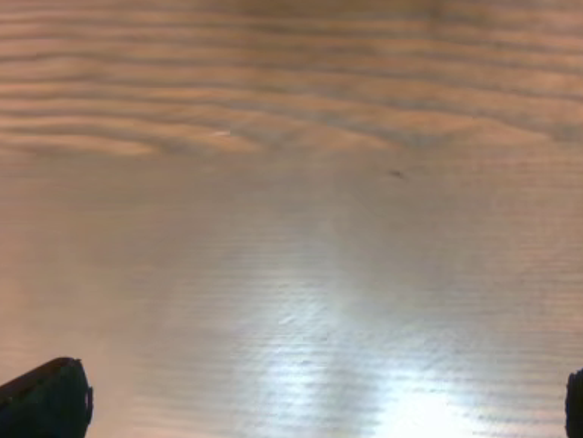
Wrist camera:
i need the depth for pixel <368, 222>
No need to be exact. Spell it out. twenty-eight centimetres
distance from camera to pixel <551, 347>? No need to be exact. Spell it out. twenty-eight centimetres
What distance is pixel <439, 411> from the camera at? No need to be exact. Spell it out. twenty-nine centimetres
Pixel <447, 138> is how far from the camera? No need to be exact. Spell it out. twenty-seven centimetres
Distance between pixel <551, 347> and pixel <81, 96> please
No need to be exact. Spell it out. thirty-one centimetres
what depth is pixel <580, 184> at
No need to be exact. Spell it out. twenty-six centimetres
